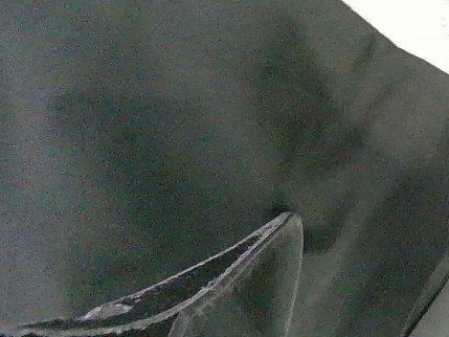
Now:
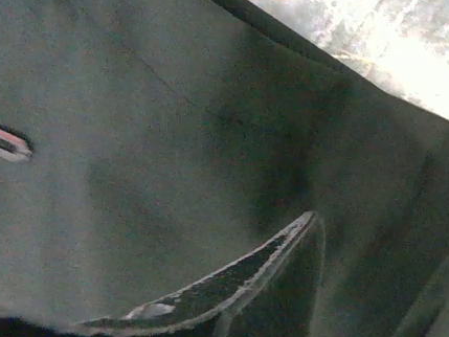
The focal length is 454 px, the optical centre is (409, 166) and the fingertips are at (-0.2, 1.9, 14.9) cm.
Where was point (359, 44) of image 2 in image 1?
[381, 0]
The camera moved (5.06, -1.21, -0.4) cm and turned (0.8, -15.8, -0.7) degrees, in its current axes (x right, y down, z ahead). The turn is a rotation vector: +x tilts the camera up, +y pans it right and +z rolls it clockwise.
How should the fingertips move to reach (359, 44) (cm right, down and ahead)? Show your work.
Match in image 1: (381, 0)
Lens distortion: small
Corrected for the turn = (381, 0) rotated by (-0.8, 15.8, 0.7) degrees = (510, 4)
Disparity in x = 510 − 359 = 151 px
Pixels from centre = 510 − 409 = 101 px
Depth = (focal length × move right − pixels from centre × move ahead) ÷ disparity = (454 × 5.06 − 101 × (-0.4)) ÷ 151 = (2297.24 − (-40.4)) ÷ 151 = 2337.64 ÷ 151 = 15.5 cm
Right of the camera = (x − centre x) × depth ÷ focal length = (359 − 409) × 15.5 ÷ 454 = -1.7 cm
Down from the camera = (y − centre y) × depth ÷ focal length = (44 − 166) × 15.5 ÷ 454 = -4.2 cm
Offset = (right, down, depth) − fingertips = (-1.7, -4.2, 15.5) − (-0.2, 1.9, 14.9) = (-1.5, -6.1, 0.6) cm
Between the fingers? no
